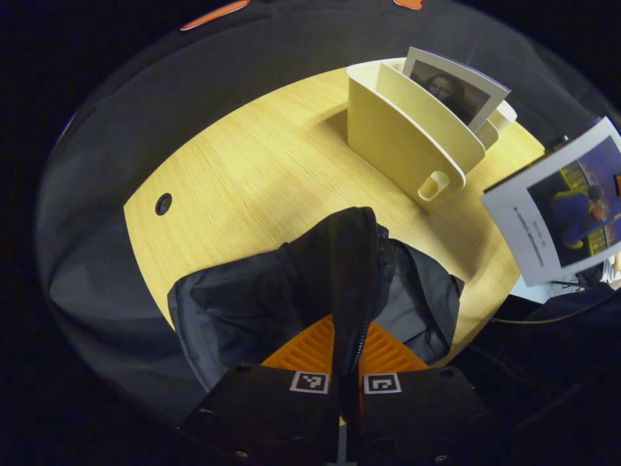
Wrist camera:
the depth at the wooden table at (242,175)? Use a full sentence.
The estimated depth of the wooden table at (242,175) from the camera is 40.2cm.
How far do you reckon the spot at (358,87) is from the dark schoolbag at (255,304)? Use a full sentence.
The spot at (358,87) and the dark schoolbag at (255,304) sit about 38.7cm from each other.
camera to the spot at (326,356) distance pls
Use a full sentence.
Measured from the camera, the spot at (326,356) is 8.9cm away.
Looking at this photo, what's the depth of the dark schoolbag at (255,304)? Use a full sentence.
The dark schoolbag at (255,304) sits 28.7cm from the camera.
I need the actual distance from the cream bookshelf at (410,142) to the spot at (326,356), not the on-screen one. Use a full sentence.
The 3D distance between the cream bookshelf at (410,142) and the spot at (326,356) comes to 28.8cm.
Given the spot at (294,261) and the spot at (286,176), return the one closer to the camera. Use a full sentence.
For the spot at (294,261) versus the spot at (286,176), closer to the camera is the spot at (294,261).
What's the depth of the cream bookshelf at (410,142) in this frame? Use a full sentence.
From where the picture was taken, the cream bookshelf at (410,142) is about 23.4cm away.
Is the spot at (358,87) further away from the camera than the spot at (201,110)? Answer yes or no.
no
